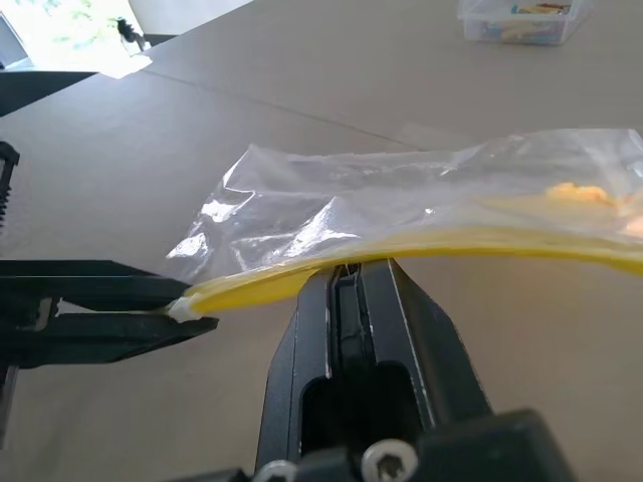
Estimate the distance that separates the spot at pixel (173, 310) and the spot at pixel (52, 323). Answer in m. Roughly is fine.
0.04 m
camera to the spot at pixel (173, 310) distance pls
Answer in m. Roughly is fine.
0.14 m
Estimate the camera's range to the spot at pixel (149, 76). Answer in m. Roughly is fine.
0.50 m
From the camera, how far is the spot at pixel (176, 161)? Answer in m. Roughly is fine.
0.34 m
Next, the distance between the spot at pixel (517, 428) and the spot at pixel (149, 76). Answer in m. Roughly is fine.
0.56 m
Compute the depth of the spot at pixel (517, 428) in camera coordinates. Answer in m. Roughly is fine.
0.05 m
